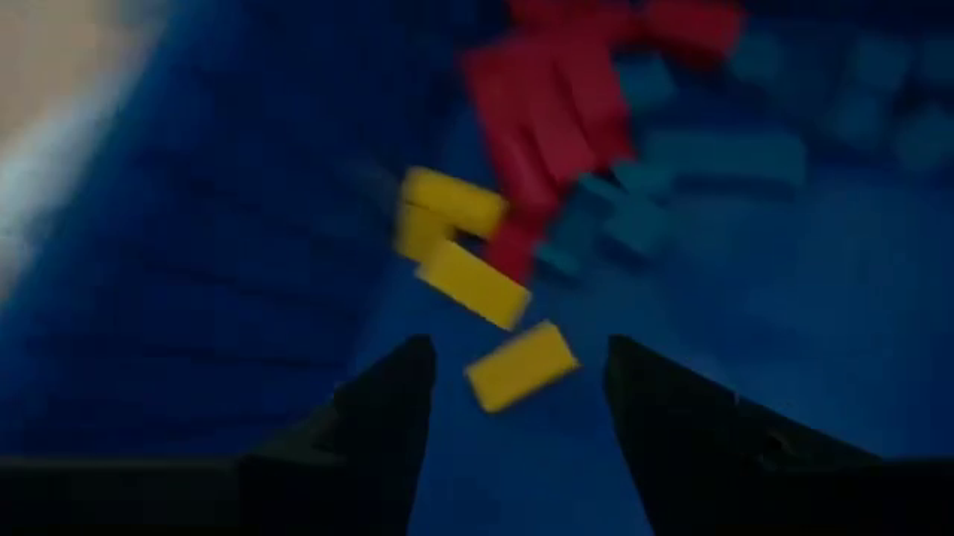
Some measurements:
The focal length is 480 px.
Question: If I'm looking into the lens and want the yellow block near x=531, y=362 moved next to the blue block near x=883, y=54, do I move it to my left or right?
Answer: left

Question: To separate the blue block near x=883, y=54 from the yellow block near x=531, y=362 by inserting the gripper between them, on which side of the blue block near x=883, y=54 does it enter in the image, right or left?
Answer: left

